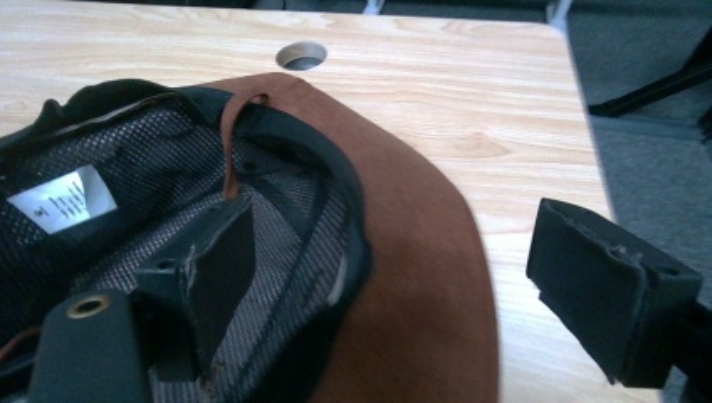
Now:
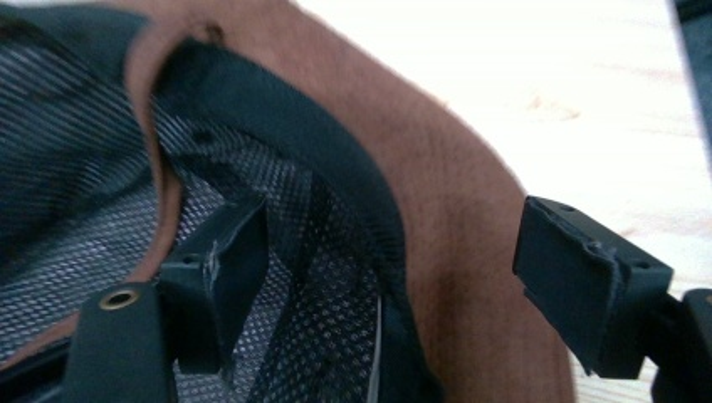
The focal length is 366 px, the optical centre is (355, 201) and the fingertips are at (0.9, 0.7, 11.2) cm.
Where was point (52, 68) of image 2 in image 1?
[175, 120]
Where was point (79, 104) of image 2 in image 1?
[184, 142]
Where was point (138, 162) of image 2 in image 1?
[207, 182]
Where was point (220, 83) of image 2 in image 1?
[267, 123]
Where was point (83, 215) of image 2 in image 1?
[169, 215]
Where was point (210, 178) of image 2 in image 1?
[259, 188]
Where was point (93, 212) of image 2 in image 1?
[174, 214]
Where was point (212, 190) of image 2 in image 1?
[259, 195]
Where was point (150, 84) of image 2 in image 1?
[233, 123]
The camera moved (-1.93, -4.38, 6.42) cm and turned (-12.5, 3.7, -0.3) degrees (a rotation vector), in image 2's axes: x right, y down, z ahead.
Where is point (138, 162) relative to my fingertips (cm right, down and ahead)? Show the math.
In image 1: (207, 182)
Lens distortion: small
Without the rotation = (207, 182) rotated by (12.5, -3.7, 0.3) degrees = (173, 97)
Parallax in y = 97 - 162 = -65 px
Pixels from centre = 97 - 201 = -104 px
Depth = (focal length * move down - pixels from centre * move ahead) / parallax = (366 * (-4.38) - (-104) * 6.42) / (-65) = (-1603.08 - (-667.68)) / (-65) = -935.4 / (-65) = 14.4 cm
Right of the camera = (x - centre x) * depth / focal length = (138 - 355) * 14.4 / 366 = -8.5 cm
Down from the camera = (y - centre y) * depth / focal length = (162 - 201) * 14.4 / 366 = -1.5 cm
From the fingertips = (right, down, depth) - fingertips = (-8.5, -1.5, 14.4) - (0.9, 0.7, 11.2) = (-9.4, -2.2, 3.2) cm
If I closed now, would that point be between the fingertips? no
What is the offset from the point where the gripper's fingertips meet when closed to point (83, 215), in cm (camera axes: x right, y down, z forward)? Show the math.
In image 1: (169, 215)
Lens distortion: small
Without the rotation = (169, 215) rotated by (12.5, -3.7, 0.3) degrees = (135, 132)
Parallax in y = 132 - 215 = -83 px
Pixels from centre = 132 - 201 = -69 px
Depth = (focal length * move down - pixels from centre * move ahead) / parallax = (366 * (-4.38) - (-69) * 6.42) / (-83) = (-1603.08 - (-442.98)) / (-83) = -1160.1 / (-83) = 14.0 cm
Right of the camera = (x - centre x) * depth / focal length = (83 - 355) * 14.0 / 366 = -10.4 cm
Down from the camera = (y - centre y) * depth / focal length = (215 - 201) * 14.0 / 366 = 0.5 cm
From the fingertips = (right, down, depth) - fingertips = (-10.4, 0.5, 14.0) - (0.9, 0.7, 11.2) = (-11.3, -0.2, 2.8) cm
If I closed now, would that point be between the fingertips? no
